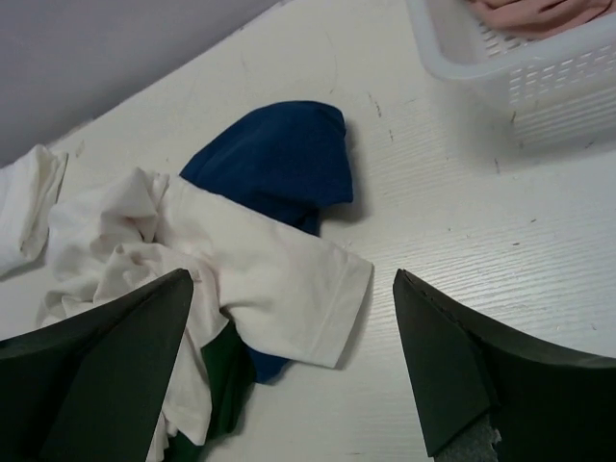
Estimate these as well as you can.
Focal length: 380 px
**Question:** gripper has to go right for the spot seen at (x=279, y=163)?
**Answer:** No

**Question:** Give the along-axis distance from the fingertip plane to the spot seen at (x=279, y=163).
**Answer:** 0.197 m

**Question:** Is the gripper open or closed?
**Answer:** The gripper is open.

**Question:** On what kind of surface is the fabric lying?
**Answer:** The fabric is lying on a pale, flat surface that resembles a tabletop.

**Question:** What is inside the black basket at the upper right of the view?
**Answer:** The basket at the upper right is white rather than black, and it contains pinkish fabric.

